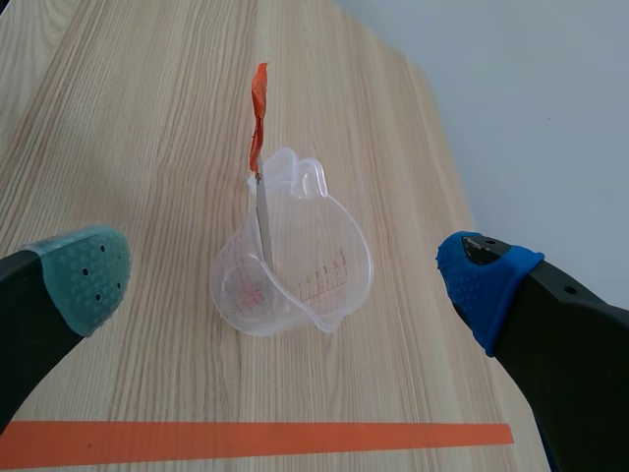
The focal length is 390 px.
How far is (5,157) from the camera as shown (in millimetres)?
236

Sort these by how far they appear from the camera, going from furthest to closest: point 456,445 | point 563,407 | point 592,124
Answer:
point 592,124, point 456,445, point 563,407

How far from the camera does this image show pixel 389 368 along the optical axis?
1.177 ft

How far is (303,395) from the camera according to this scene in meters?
0.290

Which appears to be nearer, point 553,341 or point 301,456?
point 553,341

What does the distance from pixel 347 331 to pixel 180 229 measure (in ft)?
0.551

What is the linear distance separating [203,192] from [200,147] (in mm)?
47

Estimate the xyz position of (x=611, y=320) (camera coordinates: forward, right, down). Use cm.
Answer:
(6.3, 4.8, 1.4)

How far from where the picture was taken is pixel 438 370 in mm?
402

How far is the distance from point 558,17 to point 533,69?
0.105 metres

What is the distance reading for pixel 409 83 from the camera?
2.368ft

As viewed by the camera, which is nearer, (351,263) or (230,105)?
(351,263)

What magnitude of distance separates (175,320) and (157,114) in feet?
0.581

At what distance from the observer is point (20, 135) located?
24.7cm

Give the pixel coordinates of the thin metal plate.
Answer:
(262, 210)

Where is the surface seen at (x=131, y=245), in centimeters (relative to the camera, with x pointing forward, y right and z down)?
(26.0, -12.9, 0.8)

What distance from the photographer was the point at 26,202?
0.232 m

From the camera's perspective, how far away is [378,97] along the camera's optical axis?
1.998 feet
